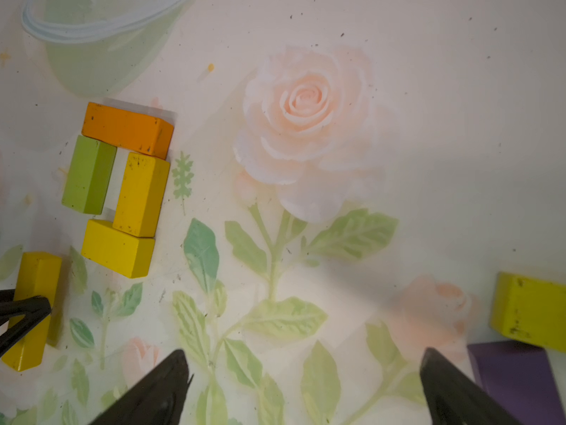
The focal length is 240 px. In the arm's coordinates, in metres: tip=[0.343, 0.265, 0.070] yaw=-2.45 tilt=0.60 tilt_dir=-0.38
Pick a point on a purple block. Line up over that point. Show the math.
Purple block: at (511, 365)
Where the gripper would land: (333, 311)
Error right in the picture ~ 0.090 m
Error up in the picture ~ -0.012 m
Picture right, in the arm's axes = (cos(yaw), sin(yaw)) = (cos(-2.45), sin(-2.45)) = (-0.770, -0.638)
Picture up, in the arm's axes = (-sin(yaw), cos(yaw)) = (0.638, -0.770)
Move = error right * picture right + error up * picture up = 0.090 * (-0.770, -0.638) + (-0.012) * (0.638, -0.770) = (-0.077, -0.048) m
New position = tip + move = (0.343, 0.265) + (-0.077, -0.048) = (0.266, 0.217) m
Length of the move = sqrt((-0.077)**2 + (-0.048)**2) = 0.091 m
Lined up to begin with (within 0.02 m)? 0.091 >= 0.02, so no
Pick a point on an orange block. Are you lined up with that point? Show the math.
Orange block: at (136, 131)
Where the gripper would land: (333, 311)
Error right in the picture ~ -0.156 m
Error up in the picture ~ 0.120 m
Picture right, in the arm's axes = (cos(yaw), sin(yaw)) = (cos(-2.45), sin(-2.45)) = (-0.770, -0.638)
Picture up, in the arm's axes = (-sin(yaw), cos(yaw)) = (0.638, -0.770)
Move = error right * picture right + error up * picture up = -0.156 * (-0.770, -0.638) + 0.120 * (0.638, -0.770) = (0.197, 0.007) m
New position = tip + move = (0.343, 0.265) + (0.197, 0.007) = (0.540, 0.272) m
Length of the move = sqrt(0.197**2 + 0.007**2) = 0.197 m
Lined up (within 0.02 m)? 0.197 >= 0.02, so no
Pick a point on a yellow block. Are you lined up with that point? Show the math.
Yellow block: at (551, 307)
Where the gripper would land: (333, 311)
Error right in the picture ~ 0.107 m
Error up in the picture ~ 0.014 m
Picture right, in the arm's axes = (cos(yaw), sin(yaw)) = (cos(-2.45), sin(-2.45)) = (-0.770, -0.638)
Picture up, in the arm's axes = (-sin(yaw), cos(yaw)) = (0.638, -0.770)
Move = error right * picture right + error up * picture up = 0.107 * (-0.770, -0.638) + 0.014 * (0.638, -0.770) = (-0.073, -0.079) m
New position = tip + move = (0.343, 0.265) + (-0.073, -0.079) = (0.270, 0.186) m
Length of the move = sqrt((-0.073)**2 + (-0.079)**2) = 0.108 m
Lined up (within 0.02 m)? 0.108 >= 0.02, so no
